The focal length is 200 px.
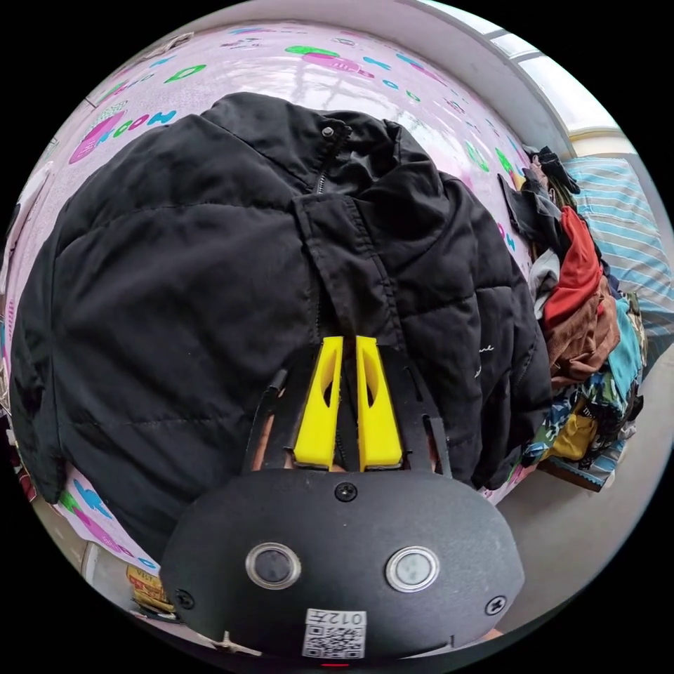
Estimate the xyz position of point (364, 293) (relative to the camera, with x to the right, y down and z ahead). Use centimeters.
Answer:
(1.7, -3.5, 13.4)

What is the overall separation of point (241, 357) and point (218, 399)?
31mm

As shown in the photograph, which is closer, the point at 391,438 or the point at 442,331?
the point at 391,438

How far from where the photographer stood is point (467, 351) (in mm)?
145

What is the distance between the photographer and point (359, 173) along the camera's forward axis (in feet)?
0.427

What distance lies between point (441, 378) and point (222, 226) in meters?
0.191

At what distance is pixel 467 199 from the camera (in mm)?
140

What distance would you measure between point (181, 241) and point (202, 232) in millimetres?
14

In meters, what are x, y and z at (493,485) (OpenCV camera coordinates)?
(0.329, 0.304, 0.276)

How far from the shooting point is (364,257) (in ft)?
0.441

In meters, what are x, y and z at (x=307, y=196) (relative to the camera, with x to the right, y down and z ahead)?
(-0.023, -0.101, 0.114)

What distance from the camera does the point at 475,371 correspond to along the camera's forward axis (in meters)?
0.153

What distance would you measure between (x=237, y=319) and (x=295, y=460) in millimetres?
80

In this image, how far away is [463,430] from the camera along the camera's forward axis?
15.6 cm

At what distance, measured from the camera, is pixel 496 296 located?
17.4cm

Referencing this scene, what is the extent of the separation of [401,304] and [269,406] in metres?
0.116

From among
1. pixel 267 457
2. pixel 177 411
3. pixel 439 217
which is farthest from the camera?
pixel 439 217

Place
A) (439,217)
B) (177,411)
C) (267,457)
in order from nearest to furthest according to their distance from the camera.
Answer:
(267,457) → (177,411) → (439,217)

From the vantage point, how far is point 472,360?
14.8 cm

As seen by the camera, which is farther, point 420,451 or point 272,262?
point 272,262

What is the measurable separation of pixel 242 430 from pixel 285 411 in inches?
2.33

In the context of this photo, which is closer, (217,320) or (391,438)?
(391,438)

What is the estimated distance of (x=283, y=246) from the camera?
11.3cm
